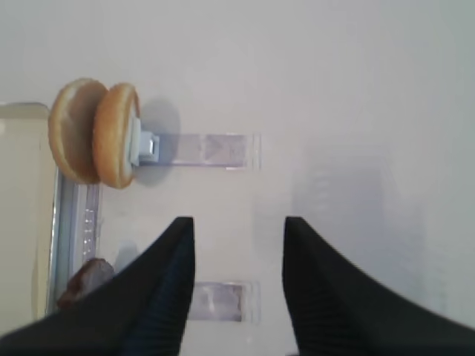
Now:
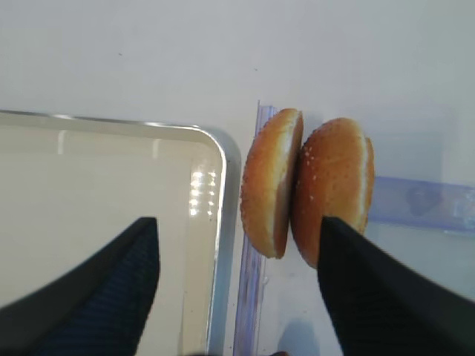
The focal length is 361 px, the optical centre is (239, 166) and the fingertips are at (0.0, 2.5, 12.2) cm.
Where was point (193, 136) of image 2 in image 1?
[40, 111]
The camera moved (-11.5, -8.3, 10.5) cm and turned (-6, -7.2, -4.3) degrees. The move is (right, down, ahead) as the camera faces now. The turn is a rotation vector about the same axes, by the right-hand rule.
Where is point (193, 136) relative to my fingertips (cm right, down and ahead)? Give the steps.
Match in image 1: (40, 111)
Lens distortion: small
With the camera's turn undone = (40, 111) rotated by (6, 7.2, 4.3) degrees = (98, 63)
Parallax in x = 98 - 193 = -95 px
Pixels from centre = 98 - 239 = -141 px
Depth = (focal length * move right - pixels from centre * move ahead) / parallax = (361 * (-11.5) - (-141) * 10.5) / (-95) = (-4151.5 - (-1480.5)) / (-95) = -2671 / (-95) = 28.1 cm
Right of the camera = (x - centre x) * depth / focal length = (193 - 239) * 28.1 / 361 = -3.6 cm
Down from the camera = (y - centre y) * depth / focal length = (136 - 166) * 28.1 / 361 = -2.3 cm
Offset = (right, down, depth) - fingertips = (-3.6, -2.3, 28.1) - (0.0, 2.5, 12.2) = (-3.6, -4.8, 15.9) cm
Between the fingers? no
